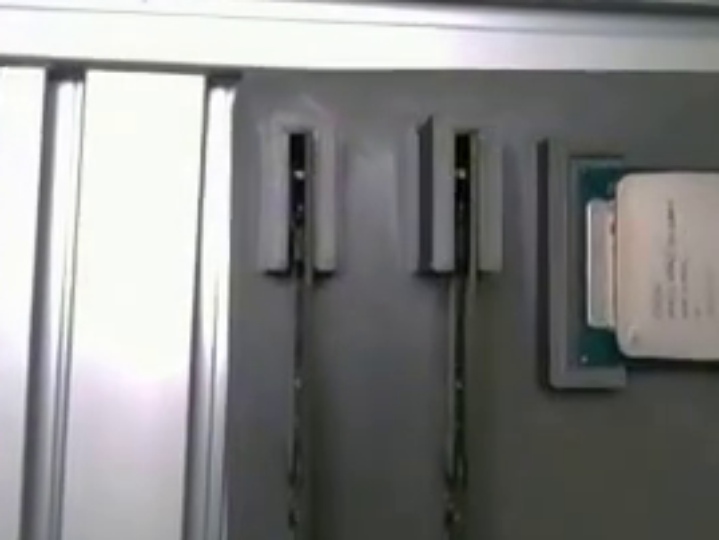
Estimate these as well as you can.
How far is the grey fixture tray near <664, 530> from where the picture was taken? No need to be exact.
25 centimetres
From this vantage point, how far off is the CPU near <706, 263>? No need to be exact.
24 centimetres
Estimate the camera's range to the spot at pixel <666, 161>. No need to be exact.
25 centimetres
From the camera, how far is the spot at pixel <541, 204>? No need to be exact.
25 centimetres
